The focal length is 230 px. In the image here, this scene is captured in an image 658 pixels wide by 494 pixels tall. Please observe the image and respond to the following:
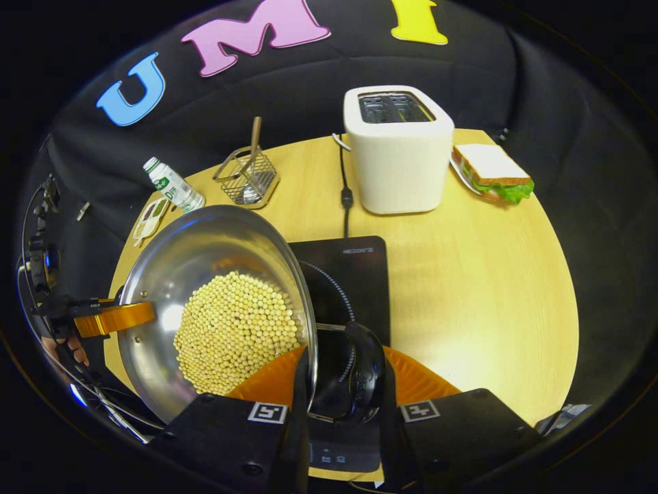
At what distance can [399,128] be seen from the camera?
182mm

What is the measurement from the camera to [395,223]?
30.8 cm

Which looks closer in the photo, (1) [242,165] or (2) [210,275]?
(2) [210,275]

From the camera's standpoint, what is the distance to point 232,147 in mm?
647

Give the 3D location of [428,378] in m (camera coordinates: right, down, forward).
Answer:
(0.048, 0.074, 0.083)

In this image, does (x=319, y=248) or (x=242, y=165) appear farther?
(x=242, y=165)

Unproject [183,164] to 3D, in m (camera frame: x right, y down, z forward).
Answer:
(-0.576, -0.369, 0.670)

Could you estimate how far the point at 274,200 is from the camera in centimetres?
42.0

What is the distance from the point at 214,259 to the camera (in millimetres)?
229

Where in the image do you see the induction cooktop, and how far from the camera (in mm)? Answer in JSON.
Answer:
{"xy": [352, 274], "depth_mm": 237}

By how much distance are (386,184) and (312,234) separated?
14.7 centimetres

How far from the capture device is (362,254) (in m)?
0.246

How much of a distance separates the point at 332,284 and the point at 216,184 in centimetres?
49.7

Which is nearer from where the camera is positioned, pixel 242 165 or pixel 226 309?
pixel 226 309

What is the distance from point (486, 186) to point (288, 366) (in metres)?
0.339

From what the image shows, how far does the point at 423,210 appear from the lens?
29.2 centimetres

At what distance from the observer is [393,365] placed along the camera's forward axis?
4.00 inches

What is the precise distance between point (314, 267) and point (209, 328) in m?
0.150
